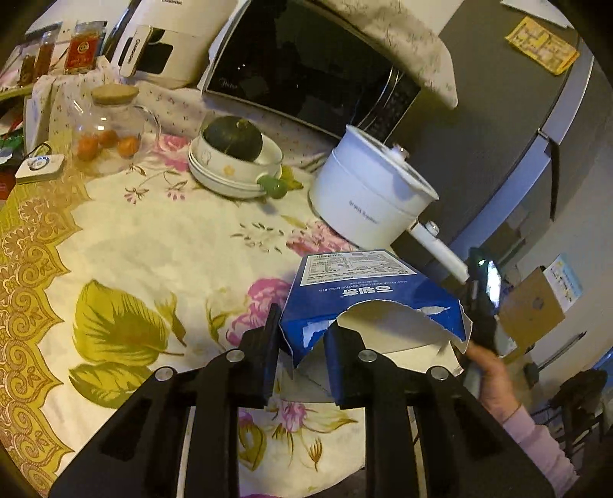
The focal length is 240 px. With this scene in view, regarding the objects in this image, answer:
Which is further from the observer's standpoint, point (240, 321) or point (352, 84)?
point (352, 84)

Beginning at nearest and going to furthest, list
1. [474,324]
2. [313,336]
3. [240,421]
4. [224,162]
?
[313,336] → [240,421] → [474,324] → [224,162]

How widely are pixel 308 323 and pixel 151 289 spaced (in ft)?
0.61

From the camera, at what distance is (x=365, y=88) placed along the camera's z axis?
16.10 inches

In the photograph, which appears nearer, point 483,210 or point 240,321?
point 240,321

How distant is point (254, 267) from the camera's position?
29.6 centimetres

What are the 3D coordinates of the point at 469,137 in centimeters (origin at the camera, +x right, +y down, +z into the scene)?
(46.4, -32.1, 47.3)

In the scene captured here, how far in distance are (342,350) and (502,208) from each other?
0.58 meters

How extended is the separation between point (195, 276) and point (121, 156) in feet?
0.90

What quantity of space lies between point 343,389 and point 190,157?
0.38m

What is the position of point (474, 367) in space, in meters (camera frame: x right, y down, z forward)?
(0.182, 0.120, 0.177)

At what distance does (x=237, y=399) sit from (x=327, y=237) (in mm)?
379

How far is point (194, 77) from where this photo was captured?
1.344 ft

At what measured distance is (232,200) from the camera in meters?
0.36

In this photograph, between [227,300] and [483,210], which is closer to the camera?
[227,300]

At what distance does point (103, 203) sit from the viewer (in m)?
0.23

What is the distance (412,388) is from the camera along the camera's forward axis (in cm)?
6.3

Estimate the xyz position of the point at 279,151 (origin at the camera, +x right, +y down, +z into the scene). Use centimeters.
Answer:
(-3.9, -18.1, 39.2)

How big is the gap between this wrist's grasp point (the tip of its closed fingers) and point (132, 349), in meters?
0.16

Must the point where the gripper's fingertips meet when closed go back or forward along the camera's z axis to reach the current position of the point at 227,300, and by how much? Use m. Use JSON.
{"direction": "forward", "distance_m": 0.115}

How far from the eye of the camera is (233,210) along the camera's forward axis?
34.8cm

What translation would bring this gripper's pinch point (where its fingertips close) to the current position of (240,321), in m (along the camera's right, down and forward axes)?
(-0.065, 0.037, 0.106)

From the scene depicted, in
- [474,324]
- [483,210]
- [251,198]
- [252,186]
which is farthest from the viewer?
[483,210]

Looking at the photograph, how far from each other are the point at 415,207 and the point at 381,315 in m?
0.32

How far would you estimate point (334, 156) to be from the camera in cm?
41.3

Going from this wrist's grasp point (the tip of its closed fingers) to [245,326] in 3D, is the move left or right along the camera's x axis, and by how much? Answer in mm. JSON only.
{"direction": "left", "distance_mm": 59}

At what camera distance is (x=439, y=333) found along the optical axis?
0.14m
